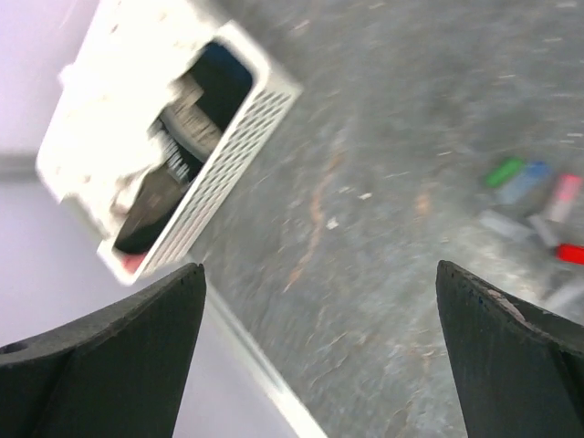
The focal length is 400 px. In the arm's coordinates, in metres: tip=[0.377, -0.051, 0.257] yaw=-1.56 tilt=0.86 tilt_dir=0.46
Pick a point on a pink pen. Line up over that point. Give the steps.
Pink pen: pixel (569, 182)
Where the gripper would land: (441, 209)
Error right in the picture ≈ 0.101 m
Error up in the picture ≈ 0.026 m
Picture right, in the arm's axes = (cos(yaw), sin(yaw)) = (cos(-1.56), sin(-1.56)) = (0.011, -1.000)
Picture up, in the arm's axes = (-sin(yaw), cos(yaw)) = (1.000, 0.011)
Move = error right × picture right + error up × picture up = 0.101 × (0.011, -1.000) + 0.026 × (1.000, 0.011) = (0.027, -0.101) m
Goal = tip + move = (0.377, -0.051) + (0.027, -0.101) = (0.404, -0.152) m
Distance to move = √(0.027² + (-0.101)²) = 0.105 m
Lined up already (within 0.02 m)? 0.105 ≥ 0.02, so no
